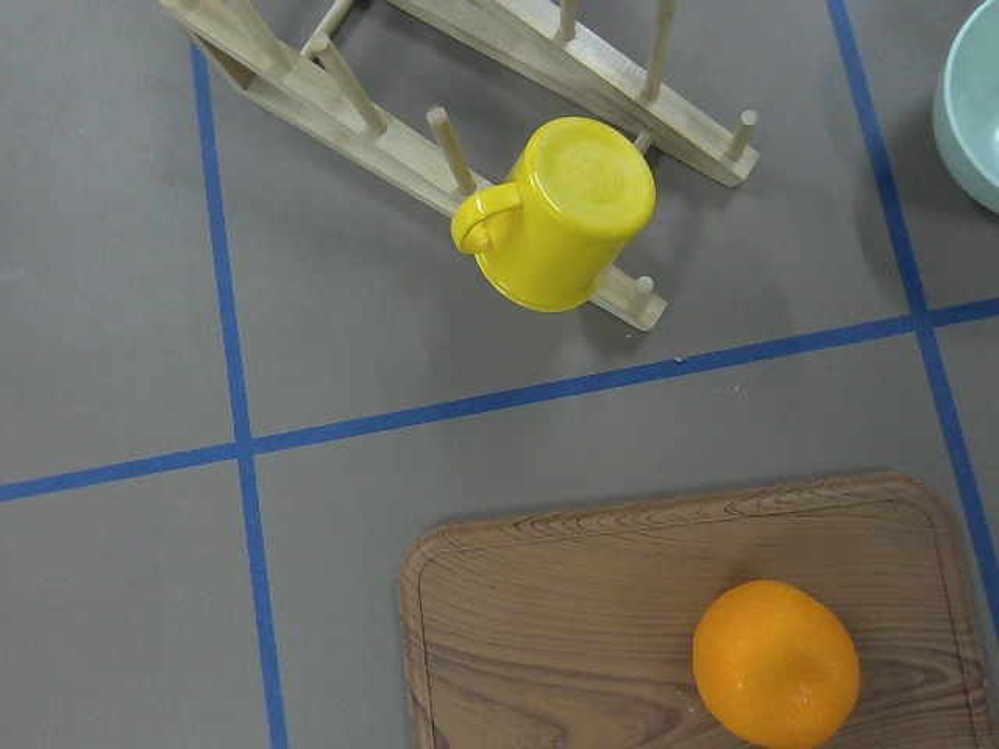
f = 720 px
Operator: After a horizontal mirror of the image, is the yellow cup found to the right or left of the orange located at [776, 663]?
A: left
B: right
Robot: B
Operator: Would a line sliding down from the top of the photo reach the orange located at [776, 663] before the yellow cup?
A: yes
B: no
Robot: B
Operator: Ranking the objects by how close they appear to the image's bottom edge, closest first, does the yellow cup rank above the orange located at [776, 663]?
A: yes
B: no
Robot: B
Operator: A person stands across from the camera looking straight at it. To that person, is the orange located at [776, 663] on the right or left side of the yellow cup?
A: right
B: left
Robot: B
